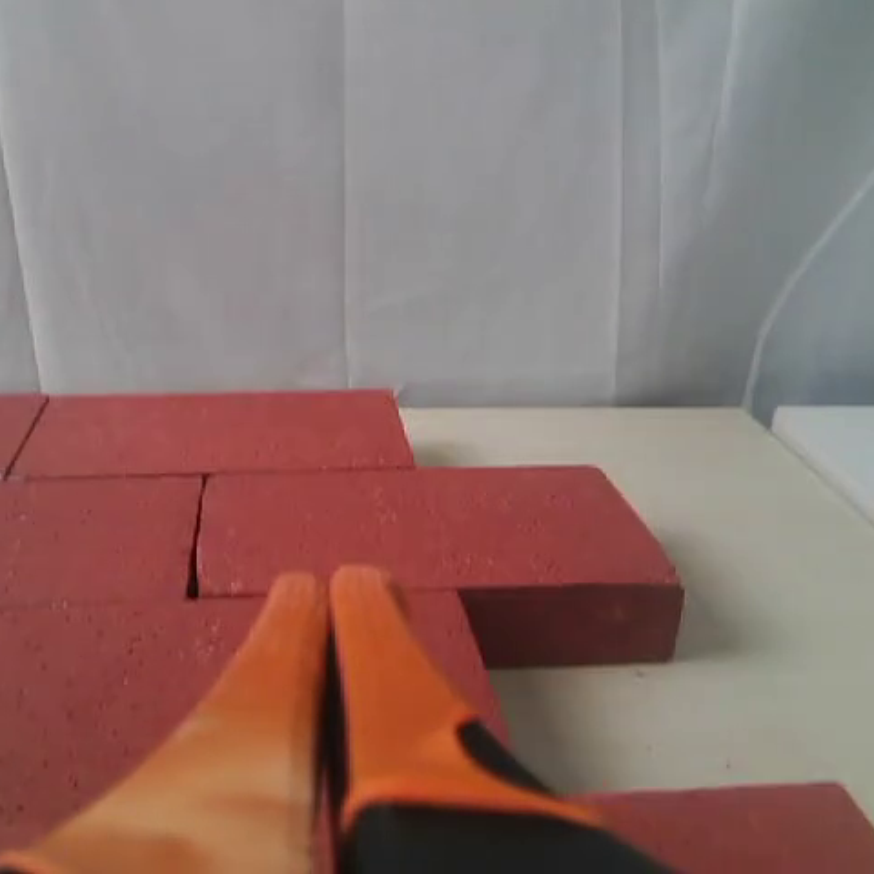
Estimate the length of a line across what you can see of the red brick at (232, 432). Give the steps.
Real size ≈ 23.2 cm
Edges: (31, 437), (400, 429)
Apparent size = √((400 − 31)² + (437 − 429)²) = 369 px
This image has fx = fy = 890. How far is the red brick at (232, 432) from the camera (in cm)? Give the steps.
Distance = focal length × real size ÷ apparent size = 890 × 23.2 ÷ 369 = 56.0 cm
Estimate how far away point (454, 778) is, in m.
0.07
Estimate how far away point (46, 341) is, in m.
0.72
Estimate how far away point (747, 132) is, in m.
0.67
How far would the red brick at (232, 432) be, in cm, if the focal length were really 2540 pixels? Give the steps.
Distance = focal length × real size ÷ apparent size = 2540 × 23.2 ÷ 369 = 159.7 cm
